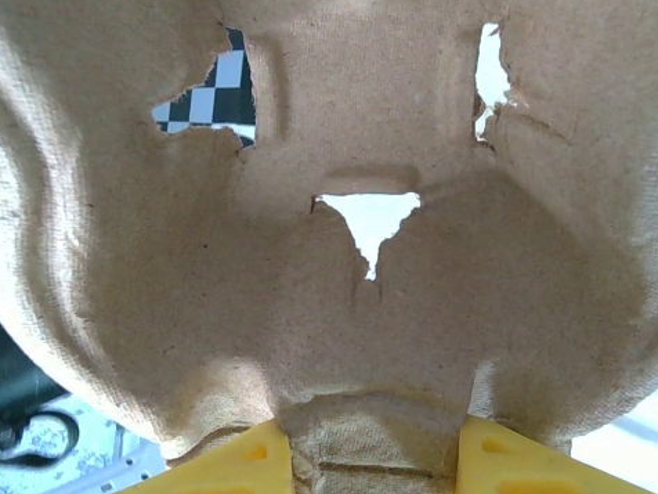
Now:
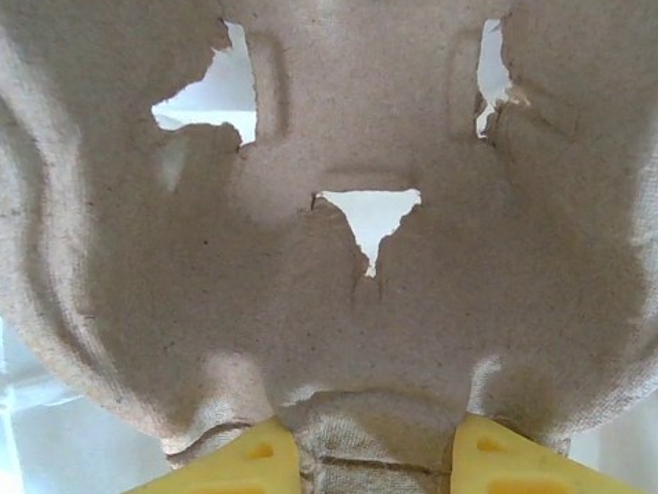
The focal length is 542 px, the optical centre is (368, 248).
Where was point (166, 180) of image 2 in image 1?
moved
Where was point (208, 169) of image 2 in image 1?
moved
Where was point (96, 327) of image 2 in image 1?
moved
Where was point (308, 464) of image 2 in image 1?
moved
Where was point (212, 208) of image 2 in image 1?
moved
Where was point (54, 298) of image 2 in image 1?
moved
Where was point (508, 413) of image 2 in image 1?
moved
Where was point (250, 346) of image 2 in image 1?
moved
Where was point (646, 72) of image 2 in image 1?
moved
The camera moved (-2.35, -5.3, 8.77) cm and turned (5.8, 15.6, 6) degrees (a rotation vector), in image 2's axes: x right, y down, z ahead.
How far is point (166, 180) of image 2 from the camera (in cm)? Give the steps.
Same point in image 1: it moved, so can't triangulate
Estimated depth ≈ 8.7 cm
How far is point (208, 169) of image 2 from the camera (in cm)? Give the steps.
Same point in image 1: it moved, so can't triangulate
Estimated depth ≈ 9.6 cm
